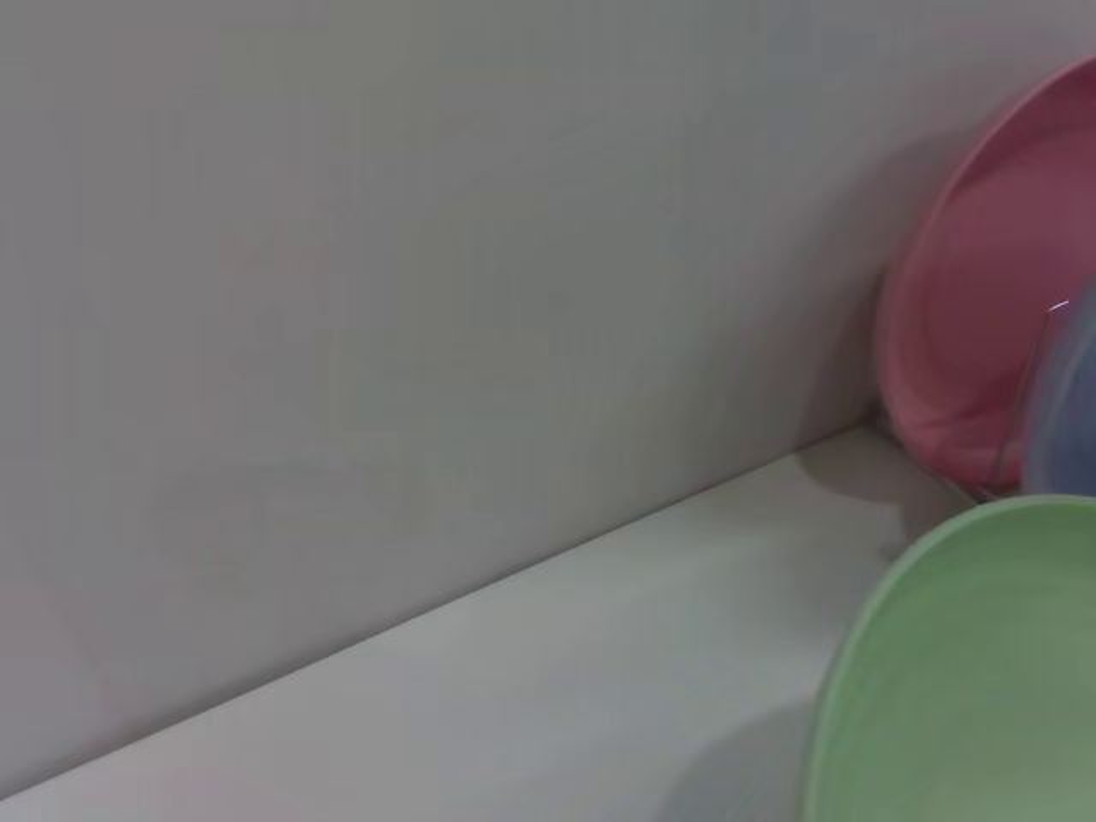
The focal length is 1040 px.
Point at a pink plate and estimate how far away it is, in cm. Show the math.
Pixel: (1002, 249)
Edge pixels: (921, 459), (1072, 67)
Span in the image = sqrt((1072 - 921)**2 + (459 - 67)**2) = 420 px
Real span ~ 16.9 cm
Distance = focal length * real span / span in the image = 1040 * 16.9 / 420 = 41.8 cm
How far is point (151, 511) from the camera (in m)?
0.373
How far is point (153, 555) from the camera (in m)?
0.386
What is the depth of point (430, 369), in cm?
39.3
